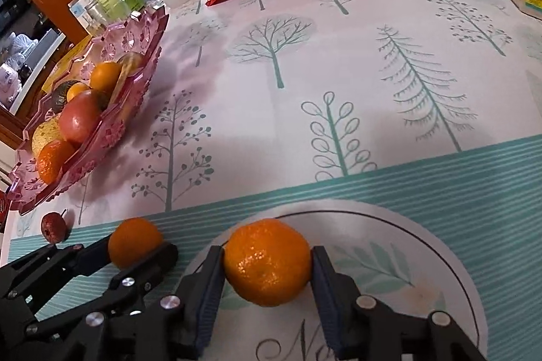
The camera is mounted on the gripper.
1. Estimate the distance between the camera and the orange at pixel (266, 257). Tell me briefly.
Looks like 102 millimeters.
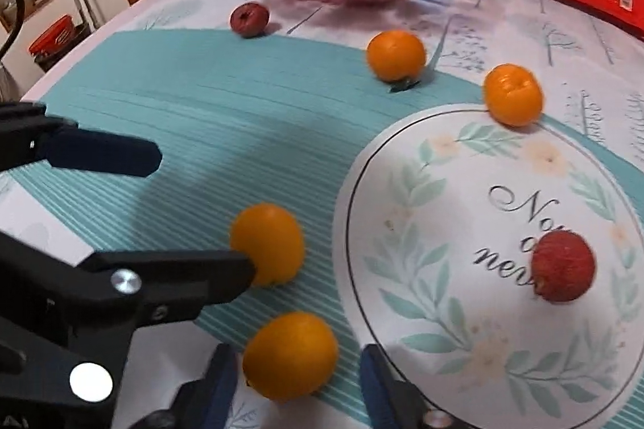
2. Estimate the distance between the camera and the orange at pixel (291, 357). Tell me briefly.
Looks like 118 millimeters.
